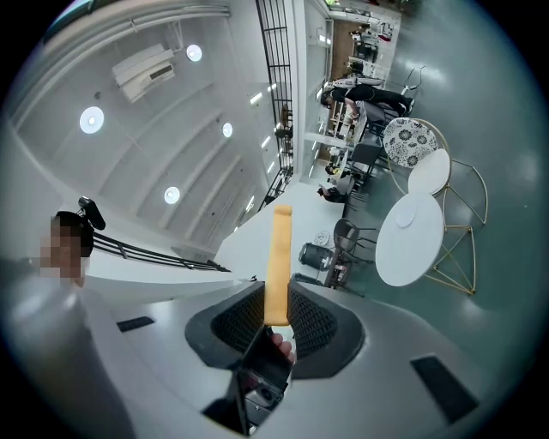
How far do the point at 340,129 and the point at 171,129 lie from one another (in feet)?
19.269

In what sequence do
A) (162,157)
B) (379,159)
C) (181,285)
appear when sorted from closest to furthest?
(181,285)
(379,159)
(162,157)

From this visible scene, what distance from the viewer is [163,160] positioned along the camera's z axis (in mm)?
3345

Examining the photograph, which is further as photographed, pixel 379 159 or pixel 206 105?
pixel 206 105

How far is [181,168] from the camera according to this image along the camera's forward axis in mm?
4114

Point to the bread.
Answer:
(279, 253)

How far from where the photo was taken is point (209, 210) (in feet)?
19.612

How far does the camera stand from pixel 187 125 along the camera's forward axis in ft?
11.593

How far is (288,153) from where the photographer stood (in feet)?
19.812

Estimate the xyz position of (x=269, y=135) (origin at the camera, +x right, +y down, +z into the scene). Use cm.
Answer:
(-34.7, -537.9, 751.5)

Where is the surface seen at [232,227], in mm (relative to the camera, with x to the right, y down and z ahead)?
(-2733, 611, 7934)

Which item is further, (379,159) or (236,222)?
(236,222)

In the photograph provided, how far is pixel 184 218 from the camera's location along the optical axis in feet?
15.948

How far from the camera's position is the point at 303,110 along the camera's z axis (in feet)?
11.829

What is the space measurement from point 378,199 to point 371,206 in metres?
0.284

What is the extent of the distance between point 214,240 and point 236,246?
12.007ft

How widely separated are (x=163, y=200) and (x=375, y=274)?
6.175 meters

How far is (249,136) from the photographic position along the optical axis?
5.934m
